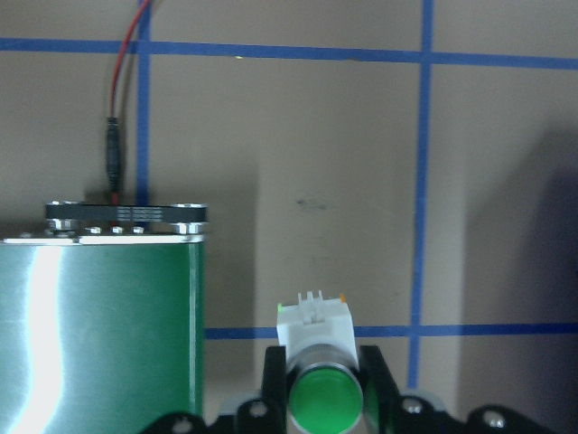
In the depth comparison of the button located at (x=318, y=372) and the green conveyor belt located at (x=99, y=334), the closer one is the button.
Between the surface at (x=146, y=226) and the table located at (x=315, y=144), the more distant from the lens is the table located at (x=315, y=144).
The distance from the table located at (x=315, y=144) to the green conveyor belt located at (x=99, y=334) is 22.1 centimetres.
